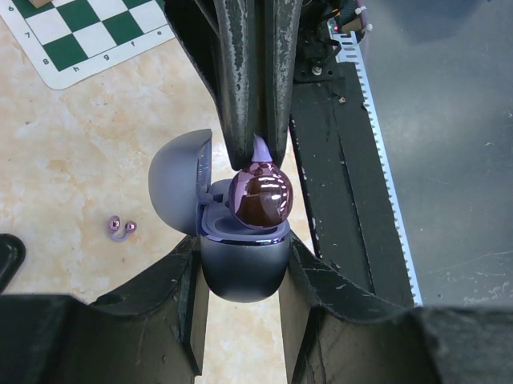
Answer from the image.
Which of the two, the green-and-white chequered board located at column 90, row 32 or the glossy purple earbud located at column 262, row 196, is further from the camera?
the green-and-white chequered board

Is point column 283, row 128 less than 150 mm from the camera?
yep

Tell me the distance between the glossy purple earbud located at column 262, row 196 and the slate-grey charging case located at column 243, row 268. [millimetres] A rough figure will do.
21 mm

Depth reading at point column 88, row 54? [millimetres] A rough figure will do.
397 mm

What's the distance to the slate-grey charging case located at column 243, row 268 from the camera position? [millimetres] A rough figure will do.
96 mm

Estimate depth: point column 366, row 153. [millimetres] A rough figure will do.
473 mm

